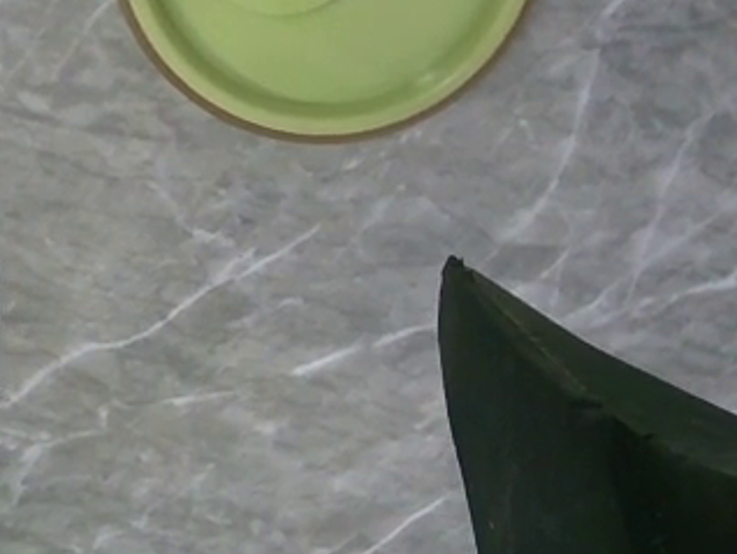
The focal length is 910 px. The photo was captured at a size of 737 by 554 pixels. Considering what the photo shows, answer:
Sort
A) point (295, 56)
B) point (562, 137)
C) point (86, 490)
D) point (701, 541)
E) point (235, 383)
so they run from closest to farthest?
point (701, 541) → point (295, 56) → point (562, 137) → point (235, 383) → point (86, 490)

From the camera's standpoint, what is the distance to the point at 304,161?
27.0 cm

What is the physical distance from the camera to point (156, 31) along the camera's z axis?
0.231 m

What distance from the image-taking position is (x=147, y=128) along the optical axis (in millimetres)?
260

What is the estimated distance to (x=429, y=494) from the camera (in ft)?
1.140

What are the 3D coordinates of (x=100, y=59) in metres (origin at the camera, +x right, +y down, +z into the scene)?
(-0.076, -0.062, 0.247)

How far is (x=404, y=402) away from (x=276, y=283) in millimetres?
65

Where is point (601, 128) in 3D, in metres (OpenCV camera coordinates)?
(0.066, -0.043, 0.271)

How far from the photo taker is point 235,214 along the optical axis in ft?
0.911

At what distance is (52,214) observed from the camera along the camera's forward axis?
273 millimetres

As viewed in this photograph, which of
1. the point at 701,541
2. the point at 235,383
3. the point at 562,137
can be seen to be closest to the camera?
the point at 701,541

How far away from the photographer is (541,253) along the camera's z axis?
0.961ft

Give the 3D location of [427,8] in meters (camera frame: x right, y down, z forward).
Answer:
(0.015, -0.071, 0.238)

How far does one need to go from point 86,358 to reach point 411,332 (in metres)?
0.109

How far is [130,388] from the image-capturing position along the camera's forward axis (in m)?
0.312

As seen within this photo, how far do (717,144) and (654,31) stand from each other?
0.042 m

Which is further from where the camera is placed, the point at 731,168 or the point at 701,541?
the point at 731,168

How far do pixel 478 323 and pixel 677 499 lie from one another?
5.7 centimetres

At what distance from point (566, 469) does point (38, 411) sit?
10.29 inches

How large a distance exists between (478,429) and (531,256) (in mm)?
171

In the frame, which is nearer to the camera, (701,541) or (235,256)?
(701,541)

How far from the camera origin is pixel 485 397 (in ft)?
0.403
